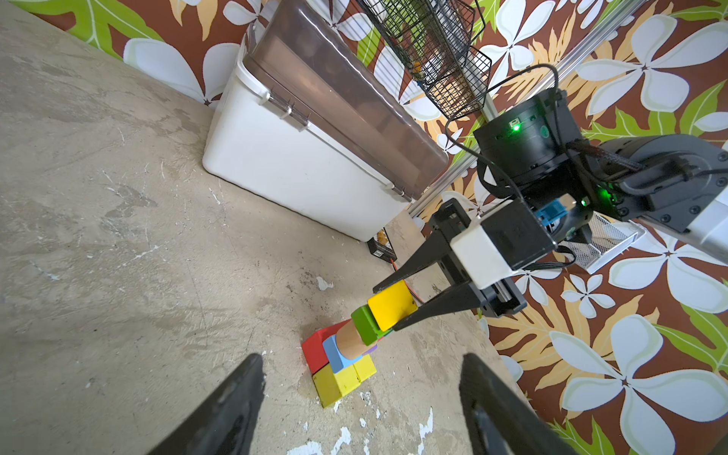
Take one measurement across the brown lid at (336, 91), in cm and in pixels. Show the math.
Actual span ≈ 30.6 cm
Opposite edges: (267, 26), (432, 181)
Apparent span = sqrt((432 - 267)^2 + (181 - 26)^2) = 226 px
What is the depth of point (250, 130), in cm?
30.0
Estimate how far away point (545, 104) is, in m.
0.217
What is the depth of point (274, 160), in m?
0.335
